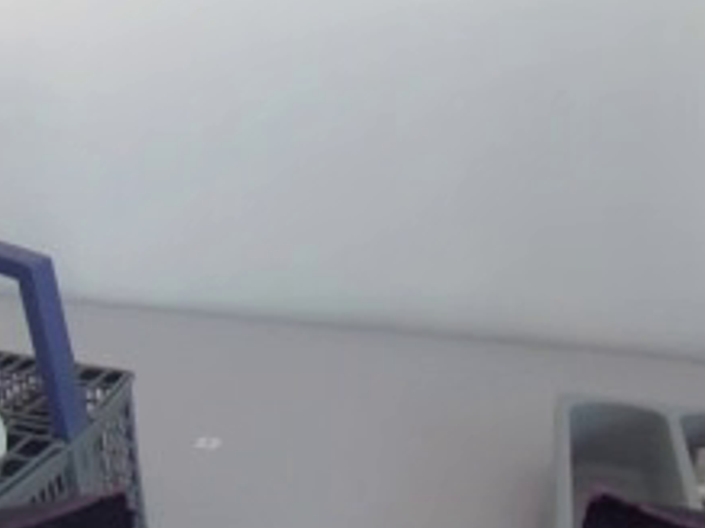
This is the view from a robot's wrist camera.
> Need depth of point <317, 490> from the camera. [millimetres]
Roughly 501 mm.
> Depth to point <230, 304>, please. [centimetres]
Roughly 83.6 cm.
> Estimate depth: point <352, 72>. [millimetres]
Roughly 739 mm.
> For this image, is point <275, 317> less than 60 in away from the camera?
Yes.
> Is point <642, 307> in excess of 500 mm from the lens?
Yes.
